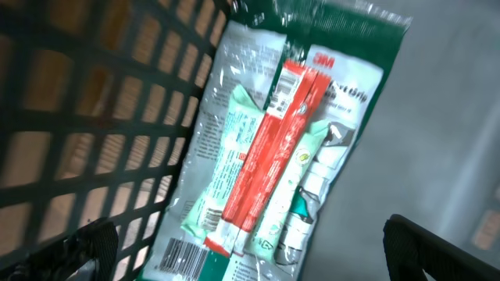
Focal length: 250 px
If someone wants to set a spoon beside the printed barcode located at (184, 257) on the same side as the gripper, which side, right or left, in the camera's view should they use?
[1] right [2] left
1
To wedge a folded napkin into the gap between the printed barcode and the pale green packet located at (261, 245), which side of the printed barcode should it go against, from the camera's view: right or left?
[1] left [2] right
2
